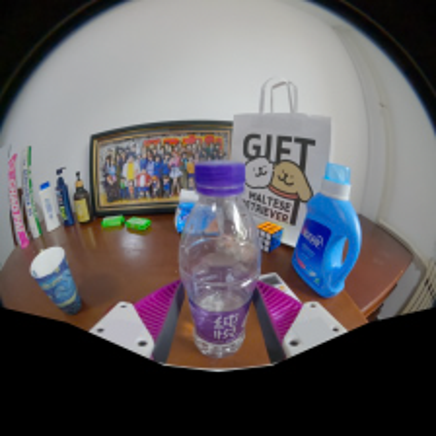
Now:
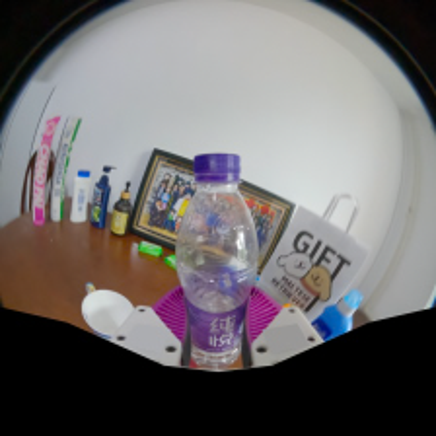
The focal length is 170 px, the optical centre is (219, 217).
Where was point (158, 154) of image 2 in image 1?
[96, 138]
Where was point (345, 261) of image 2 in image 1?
[307, 142]
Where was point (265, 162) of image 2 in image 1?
[194, 99]
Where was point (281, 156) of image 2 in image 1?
[208, 88]
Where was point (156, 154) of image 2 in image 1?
[94, 139]
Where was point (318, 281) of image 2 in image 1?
[288, 180]
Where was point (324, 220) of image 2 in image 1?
[263, 114]
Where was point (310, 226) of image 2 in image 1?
[252, 127]
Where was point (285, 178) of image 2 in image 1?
[221, 104]
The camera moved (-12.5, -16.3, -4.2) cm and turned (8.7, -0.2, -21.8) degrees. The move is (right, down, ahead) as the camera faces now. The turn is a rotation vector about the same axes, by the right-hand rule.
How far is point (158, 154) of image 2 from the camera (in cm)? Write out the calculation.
In image 1: (96, 138)
Lens distortion: too large to triangulate
Depth ≈ 57.8 cm
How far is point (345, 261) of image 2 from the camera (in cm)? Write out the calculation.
In image 1: (307, 142)
Lens distortion: too large to triangulate
Depth ≈ 37.6 cm
